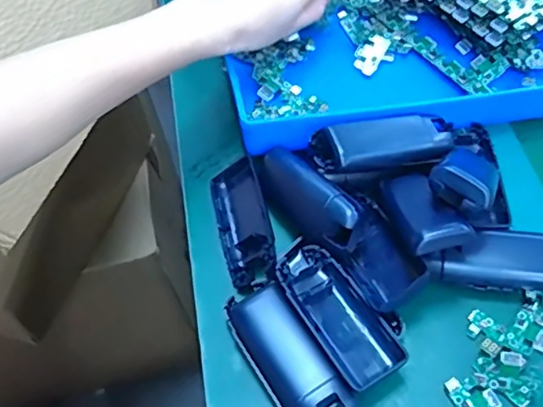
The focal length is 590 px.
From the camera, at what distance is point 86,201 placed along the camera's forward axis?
0.80 m

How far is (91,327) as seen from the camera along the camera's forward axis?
3.850 feet

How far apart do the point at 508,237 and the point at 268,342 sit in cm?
18.8

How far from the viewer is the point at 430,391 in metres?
0.39

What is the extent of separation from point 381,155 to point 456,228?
96 mm

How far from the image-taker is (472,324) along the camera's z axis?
405mm

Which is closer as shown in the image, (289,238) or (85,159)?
(289,238)

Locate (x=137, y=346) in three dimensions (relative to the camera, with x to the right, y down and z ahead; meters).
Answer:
(-0.264, 0.281, 1.176)

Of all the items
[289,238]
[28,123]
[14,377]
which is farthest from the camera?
[14,377]

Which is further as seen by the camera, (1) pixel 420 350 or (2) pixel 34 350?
(2) pixel 34 350

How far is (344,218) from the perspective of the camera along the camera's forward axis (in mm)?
409

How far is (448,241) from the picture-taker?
1.228 feet

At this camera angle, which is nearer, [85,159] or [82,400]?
[85,159]

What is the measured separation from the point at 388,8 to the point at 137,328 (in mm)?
834

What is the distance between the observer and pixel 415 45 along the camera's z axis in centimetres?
54.7

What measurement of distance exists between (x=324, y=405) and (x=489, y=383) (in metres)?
0.11

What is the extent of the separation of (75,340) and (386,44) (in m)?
0.90

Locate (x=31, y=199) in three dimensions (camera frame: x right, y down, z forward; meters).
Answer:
(-0.211, -0.003, 0.532)

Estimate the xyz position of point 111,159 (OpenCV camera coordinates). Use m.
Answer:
(-0.223, -0.062, 0.834)

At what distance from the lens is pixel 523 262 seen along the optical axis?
1.340ft

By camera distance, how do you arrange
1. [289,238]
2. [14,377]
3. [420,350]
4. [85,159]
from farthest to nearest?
[14,377]
[85,159]
[289,238]
[420,350]

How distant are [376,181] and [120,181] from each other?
1.634 ft

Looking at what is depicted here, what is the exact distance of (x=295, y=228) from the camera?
0.45 m
